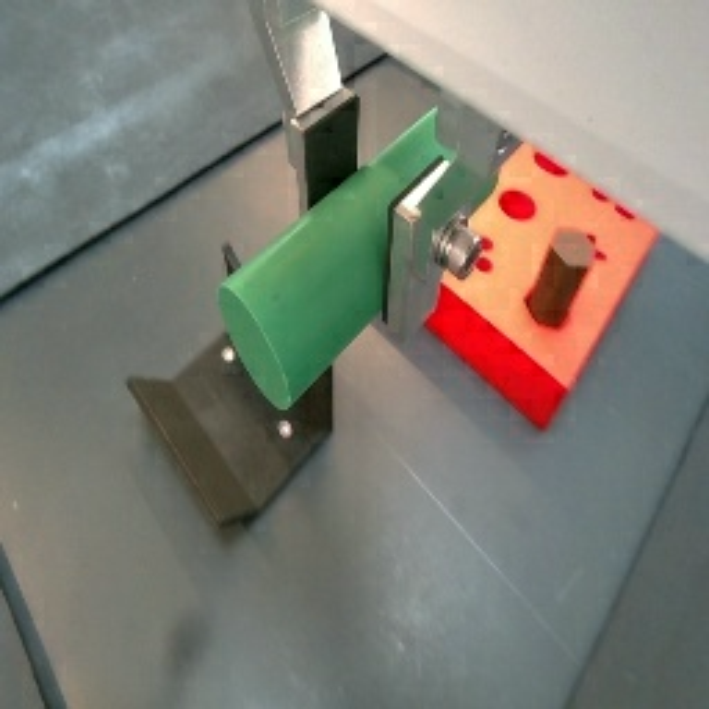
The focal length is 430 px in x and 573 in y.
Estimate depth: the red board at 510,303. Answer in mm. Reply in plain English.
It's 351 mm away.
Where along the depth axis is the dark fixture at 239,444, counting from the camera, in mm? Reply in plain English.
I'd say 337 mm.
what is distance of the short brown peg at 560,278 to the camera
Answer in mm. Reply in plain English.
312 mm from the camera.
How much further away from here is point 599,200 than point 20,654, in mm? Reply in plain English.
Just about 149 mm.
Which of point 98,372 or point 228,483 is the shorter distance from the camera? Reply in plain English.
Point 228,483, I think.
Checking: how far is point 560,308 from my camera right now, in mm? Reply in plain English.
I'd estimate 327 mm.
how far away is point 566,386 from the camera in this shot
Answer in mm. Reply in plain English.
It's roughly 317 mm from the lens.
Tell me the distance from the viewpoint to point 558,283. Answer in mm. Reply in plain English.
Looks like 315 mm.
